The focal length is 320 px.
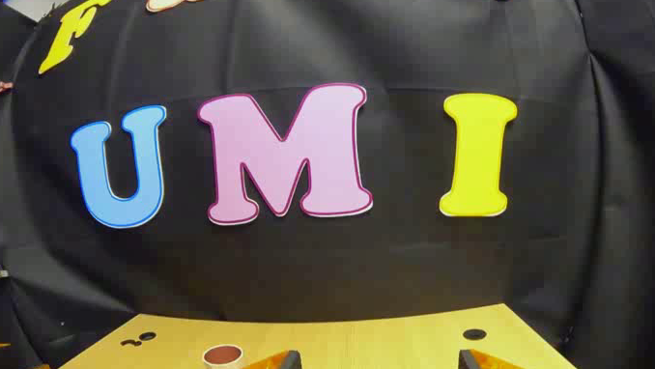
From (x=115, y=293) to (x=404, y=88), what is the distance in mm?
989

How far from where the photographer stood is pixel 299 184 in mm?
644

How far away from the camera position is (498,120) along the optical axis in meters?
0.600

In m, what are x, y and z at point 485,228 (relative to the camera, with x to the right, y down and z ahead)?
(0.358, 0.108, 0.635)

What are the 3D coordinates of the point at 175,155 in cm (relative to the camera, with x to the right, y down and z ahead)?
(-34.5, -8.3, 64.2)

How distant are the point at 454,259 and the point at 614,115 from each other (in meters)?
0.607

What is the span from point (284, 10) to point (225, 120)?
1.017 ft

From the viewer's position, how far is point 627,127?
47.9cm

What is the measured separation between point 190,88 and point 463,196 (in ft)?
2.171

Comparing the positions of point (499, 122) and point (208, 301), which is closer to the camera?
point (499, 122)

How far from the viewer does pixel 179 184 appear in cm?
65.4

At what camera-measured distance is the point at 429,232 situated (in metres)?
0.646

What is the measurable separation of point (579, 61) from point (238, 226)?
3.265 feet

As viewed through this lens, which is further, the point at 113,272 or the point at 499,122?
the point at 113,272

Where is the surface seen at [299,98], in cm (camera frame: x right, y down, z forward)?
(-6.1, -20.2, 62.0)

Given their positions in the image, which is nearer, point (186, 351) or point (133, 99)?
point (186, 351)

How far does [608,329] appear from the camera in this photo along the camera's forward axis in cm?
42.8

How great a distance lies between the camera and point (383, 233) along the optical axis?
2.142 ft

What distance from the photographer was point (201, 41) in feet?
1.985

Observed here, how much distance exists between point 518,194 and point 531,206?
53mm

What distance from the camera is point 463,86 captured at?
23.82 inches
